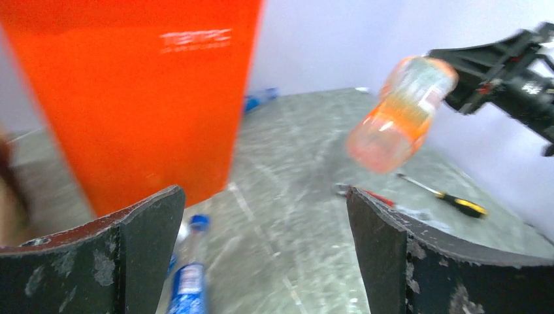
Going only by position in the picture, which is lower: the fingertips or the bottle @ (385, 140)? The fingertips are lower in the picture.
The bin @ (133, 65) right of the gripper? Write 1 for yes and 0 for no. 0
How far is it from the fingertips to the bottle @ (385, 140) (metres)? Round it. My estimate: 0.20 m.
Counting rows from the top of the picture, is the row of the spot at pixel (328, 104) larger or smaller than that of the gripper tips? The row number is smaller for the spot at pixel (328, 104).
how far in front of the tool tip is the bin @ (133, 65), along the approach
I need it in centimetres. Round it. 17 cm from the fingertips.
